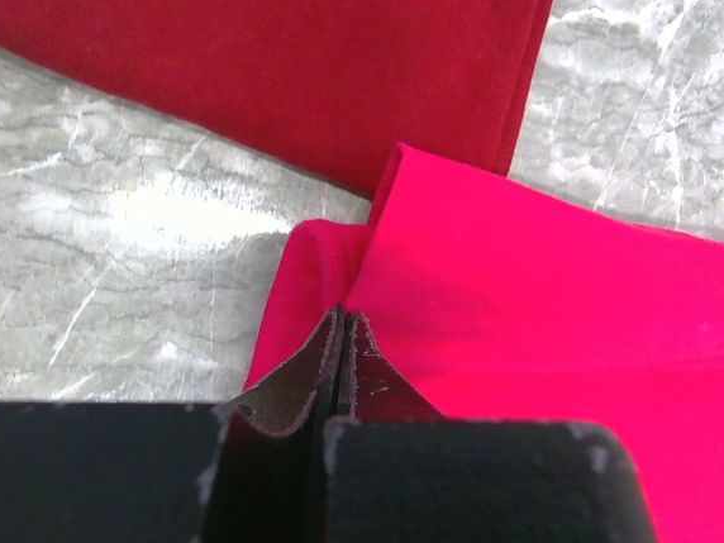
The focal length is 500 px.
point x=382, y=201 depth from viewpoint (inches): 8
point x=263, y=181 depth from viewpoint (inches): 8
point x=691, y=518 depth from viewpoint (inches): 10
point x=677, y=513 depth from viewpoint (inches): 10
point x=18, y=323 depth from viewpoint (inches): 7
